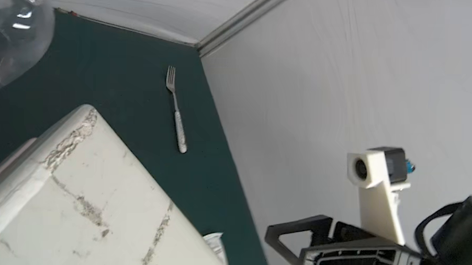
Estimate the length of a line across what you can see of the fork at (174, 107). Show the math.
Physical span ≈ 17.6 cm
Opposite edges: (169, 66), (181, 153)
Apparent span = √((181 − 169)² + (153 − 66)²) = 88 px
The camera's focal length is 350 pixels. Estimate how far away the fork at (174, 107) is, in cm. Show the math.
Distance = focal length × physical span ÷ apparent span = 350 × 17.6 ÷ 88 = 70.0 cm
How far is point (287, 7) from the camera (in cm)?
78.0
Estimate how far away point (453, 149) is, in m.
0.641
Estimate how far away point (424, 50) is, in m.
0.656
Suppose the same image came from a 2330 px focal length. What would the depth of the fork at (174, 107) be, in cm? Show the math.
Distance = focal length × physical span ÷ apparent span = 2330 × 17.6 ÷ 88 = 466.0 cm
